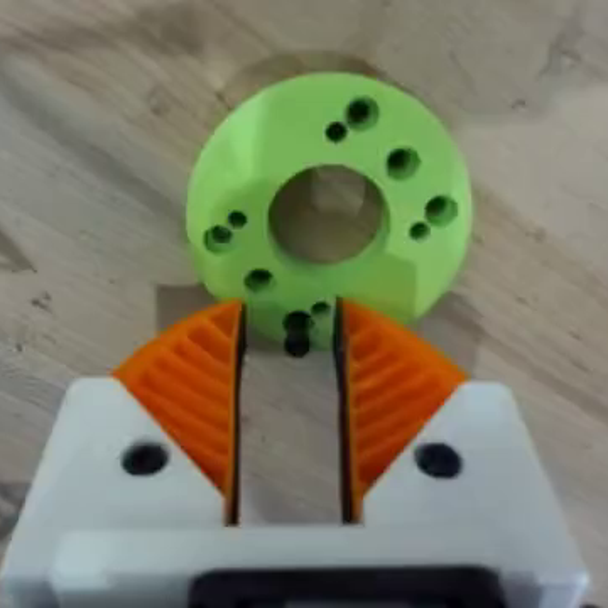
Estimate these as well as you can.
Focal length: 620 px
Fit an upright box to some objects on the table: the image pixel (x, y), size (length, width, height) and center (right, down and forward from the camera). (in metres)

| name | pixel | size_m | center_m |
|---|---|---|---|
| green ring | [375, 129] | [0.085, 0.079, 0.019] | [0.007, -0.031, 0.198] |

